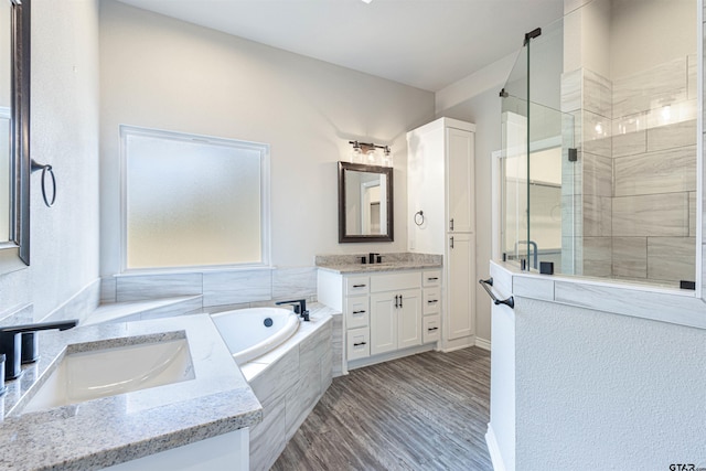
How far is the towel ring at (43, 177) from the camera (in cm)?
119.4
